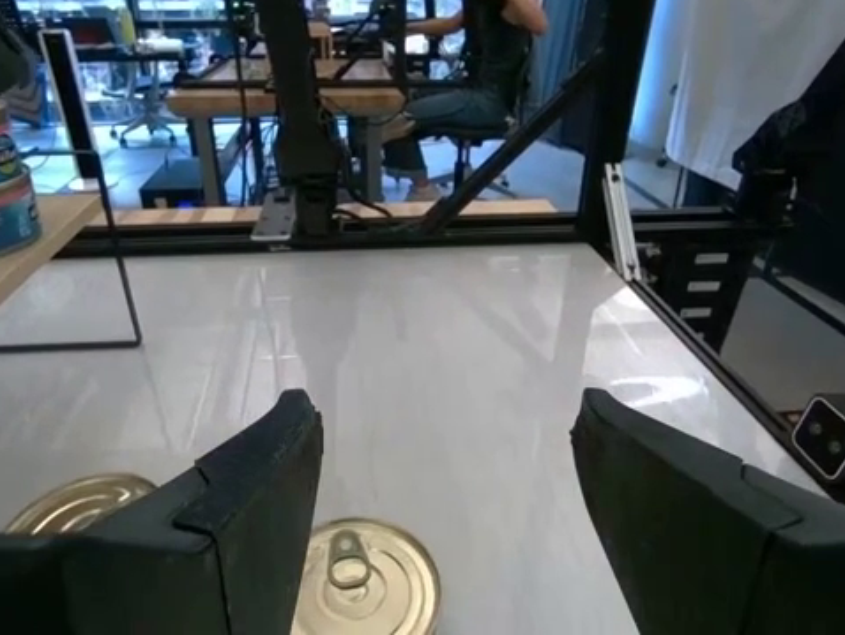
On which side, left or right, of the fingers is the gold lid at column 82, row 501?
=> Left
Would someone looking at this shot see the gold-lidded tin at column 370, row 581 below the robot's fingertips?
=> Yes
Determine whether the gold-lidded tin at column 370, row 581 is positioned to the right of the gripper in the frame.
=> No
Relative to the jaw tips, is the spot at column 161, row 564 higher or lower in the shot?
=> Lower
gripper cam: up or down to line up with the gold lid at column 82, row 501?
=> Down
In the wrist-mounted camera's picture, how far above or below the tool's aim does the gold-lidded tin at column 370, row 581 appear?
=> 16.0 centimeters down
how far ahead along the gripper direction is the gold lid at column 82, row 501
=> About 17.1 centimeters
